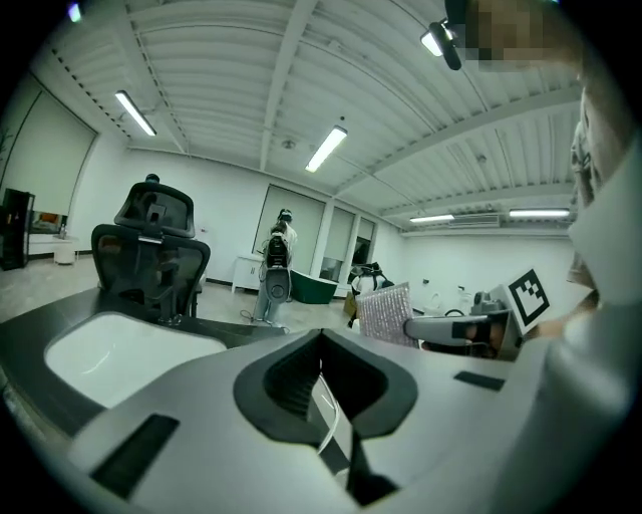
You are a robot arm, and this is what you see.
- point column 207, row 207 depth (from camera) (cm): 280
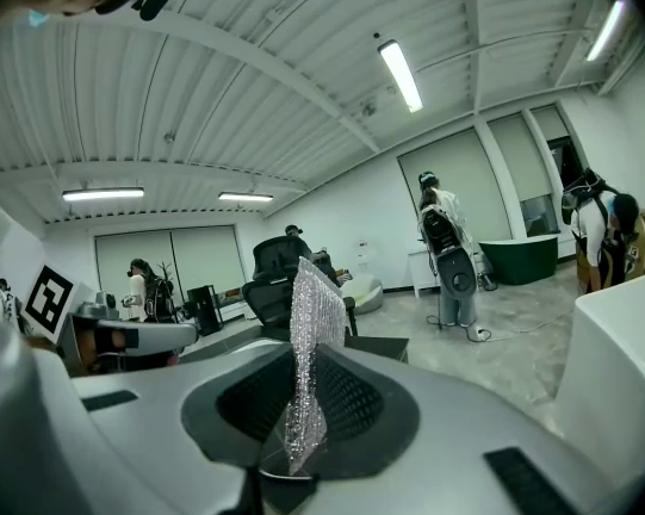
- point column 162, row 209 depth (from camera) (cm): 308
